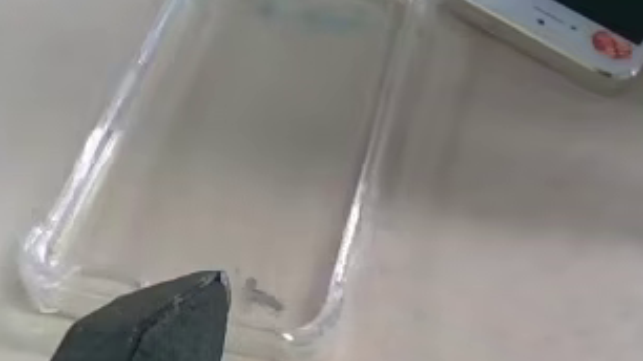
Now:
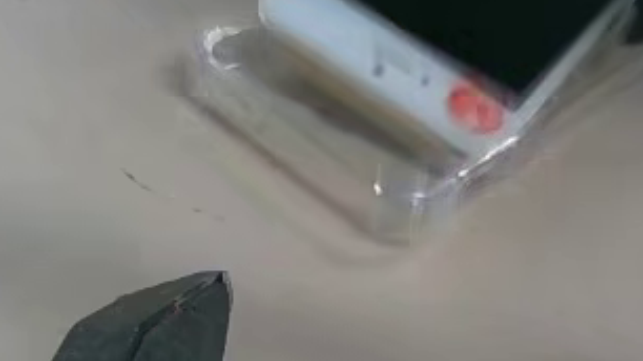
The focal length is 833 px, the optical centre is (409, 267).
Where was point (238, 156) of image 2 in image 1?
out of view
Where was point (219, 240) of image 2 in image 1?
out of view
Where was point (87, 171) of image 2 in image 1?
out of view
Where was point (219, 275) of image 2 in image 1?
on the gripper
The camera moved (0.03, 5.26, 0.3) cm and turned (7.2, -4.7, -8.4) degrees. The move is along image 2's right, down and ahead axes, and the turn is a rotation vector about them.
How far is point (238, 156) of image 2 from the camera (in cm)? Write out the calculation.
Match in image 1: out of view, so can't triangulate
Depth by eye ~ 14.6 cm
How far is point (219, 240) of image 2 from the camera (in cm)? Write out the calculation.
Match in image 1: out of view, so can't triangulate
Depth by eye ~ 13.3 cm
